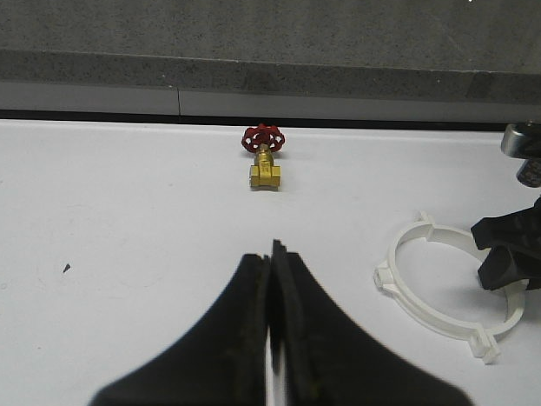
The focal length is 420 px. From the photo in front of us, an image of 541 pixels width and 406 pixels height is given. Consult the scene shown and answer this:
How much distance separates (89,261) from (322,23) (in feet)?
1.413

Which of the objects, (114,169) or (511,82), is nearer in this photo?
(114,169)

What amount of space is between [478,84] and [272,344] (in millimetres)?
531

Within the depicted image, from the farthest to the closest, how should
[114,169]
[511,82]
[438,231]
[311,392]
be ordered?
[511,82] > [114,169] > [438,231] > [311,392]

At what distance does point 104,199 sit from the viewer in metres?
0.461

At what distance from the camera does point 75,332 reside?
0.355 meters

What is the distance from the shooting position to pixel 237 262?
41.7cm

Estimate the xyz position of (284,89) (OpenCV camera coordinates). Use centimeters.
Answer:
(1.8, -14.4, 53.6)

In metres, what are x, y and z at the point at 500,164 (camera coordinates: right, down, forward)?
(0.297, -0.050, 0.554)

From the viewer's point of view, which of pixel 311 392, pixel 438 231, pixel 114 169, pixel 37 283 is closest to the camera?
pixel 311 392

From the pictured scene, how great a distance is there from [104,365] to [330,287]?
20.2 centimetres

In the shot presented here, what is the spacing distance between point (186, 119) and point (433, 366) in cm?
41.3

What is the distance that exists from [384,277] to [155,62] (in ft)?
1.153

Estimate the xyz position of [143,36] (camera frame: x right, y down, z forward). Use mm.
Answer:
(-160, -210, 530)

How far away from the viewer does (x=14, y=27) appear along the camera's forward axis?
0.518 m

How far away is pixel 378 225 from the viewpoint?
0.465 m

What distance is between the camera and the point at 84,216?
44.3cm

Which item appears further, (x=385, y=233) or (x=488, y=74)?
(x=488, y=74)

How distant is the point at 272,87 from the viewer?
532 mm

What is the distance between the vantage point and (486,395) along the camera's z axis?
0.344m

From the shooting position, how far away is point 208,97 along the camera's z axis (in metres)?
0.554

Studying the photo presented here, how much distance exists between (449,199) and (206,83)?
1.062 feet

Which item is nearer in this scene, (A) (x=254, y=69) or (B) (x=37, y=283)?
(B) (x=37, y=283)
